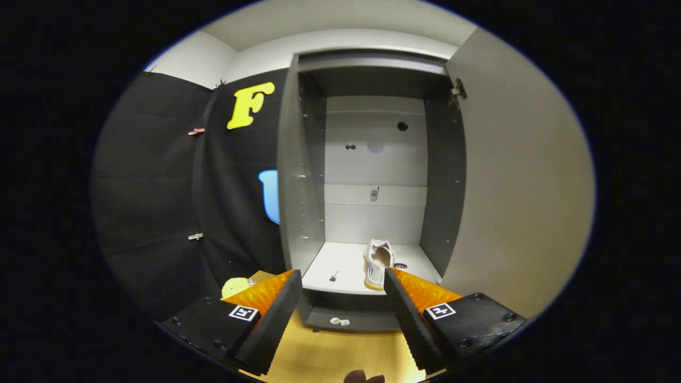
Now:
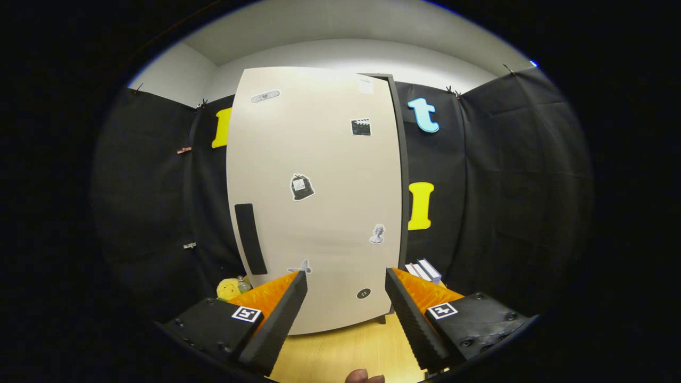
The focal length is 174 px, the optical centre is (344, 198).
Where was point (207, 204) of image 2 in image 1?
[218, 191]
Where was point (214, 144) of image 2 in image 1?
[230, 125]
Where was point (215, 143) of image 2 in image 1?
[232, 124]
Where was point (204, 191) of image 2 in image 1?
[216, 176]
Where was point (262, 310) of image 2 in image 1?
on the gripper
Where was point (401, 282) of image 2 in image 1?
on the gripper
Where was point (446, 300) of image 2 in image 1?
on the gripper
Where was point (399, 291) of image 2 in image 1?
on the gripper
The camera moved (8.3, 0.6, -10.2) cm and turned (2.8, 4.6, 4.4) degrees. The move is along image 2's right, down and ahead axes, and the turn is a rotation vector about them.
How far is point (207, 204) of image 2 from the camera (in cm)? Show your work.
In image 1: (218, 191)
Lens distortion: too large to triangulate
Depth ≈ 79.5 cm
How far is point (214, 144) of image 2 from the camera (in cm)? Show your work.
In image 1: (230, 125)
Lens distortion: too large to triangulate
Depth ≈ 77.1 cm
